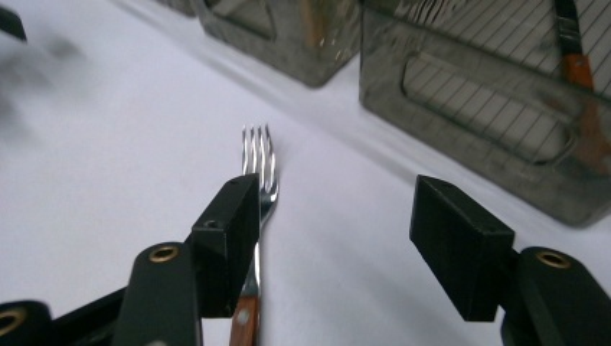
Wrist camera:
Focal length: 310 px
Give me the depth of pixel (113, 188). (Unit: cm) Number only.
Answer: 22.0
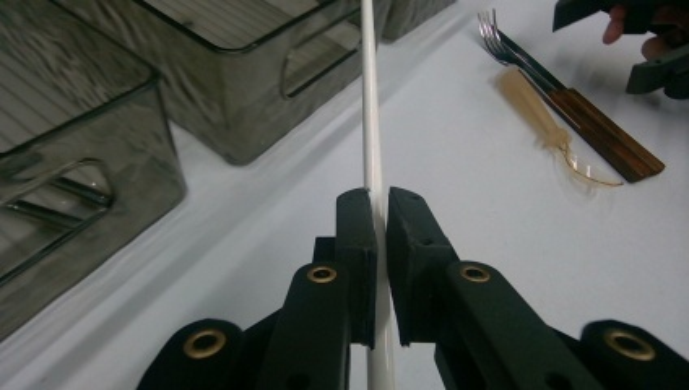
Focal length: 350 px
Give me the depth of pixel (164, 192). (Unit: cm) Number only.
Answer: 17.3
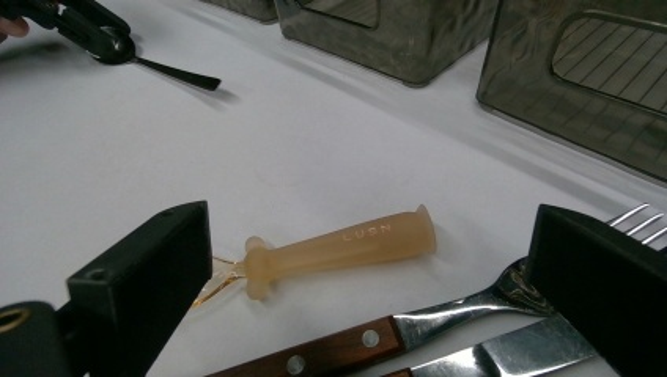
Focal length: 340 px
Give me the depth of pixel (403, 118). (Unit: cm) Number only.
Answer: 20.5
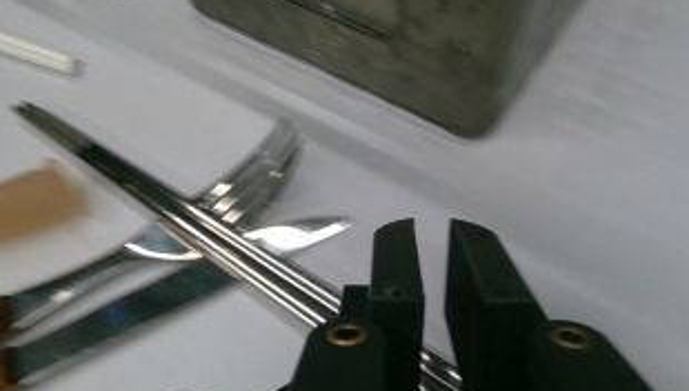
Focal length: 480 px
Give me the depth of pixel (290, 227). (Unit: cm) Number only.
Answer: 16.4
